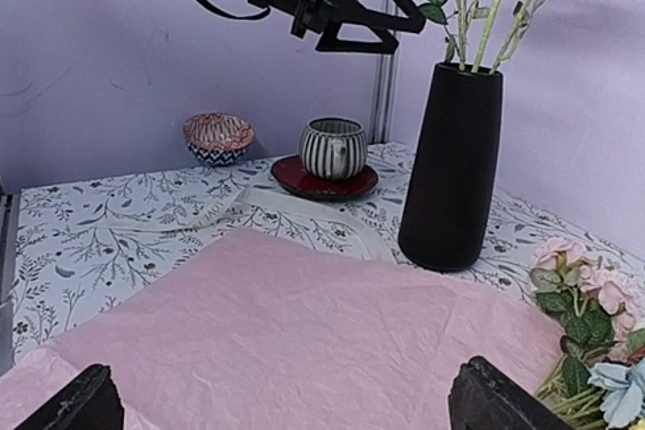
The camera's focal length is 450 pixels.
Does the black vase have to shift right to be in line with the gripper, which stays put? Nope
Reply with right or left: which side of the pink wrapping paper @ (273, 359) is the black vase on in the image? Right
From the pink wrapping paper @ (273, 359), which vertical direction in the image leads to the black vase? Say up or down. Up
